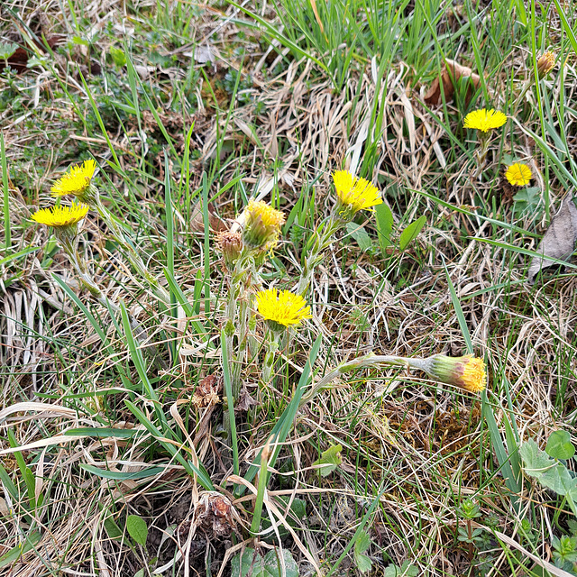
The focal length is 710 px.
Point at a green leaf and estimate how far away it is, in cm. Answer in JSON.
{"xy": [122, 474], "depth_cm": 30.2}
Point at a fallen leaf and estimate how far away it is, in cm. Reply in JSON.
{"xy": [449, 82], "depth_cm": 43.3}
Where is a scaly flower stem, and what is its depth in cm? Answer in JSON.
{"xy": [317, 252], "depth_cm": 30.1}
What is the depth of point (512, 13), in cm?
44.0
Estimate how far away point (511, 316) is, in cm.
37.7
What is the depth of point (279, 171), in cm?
42.9
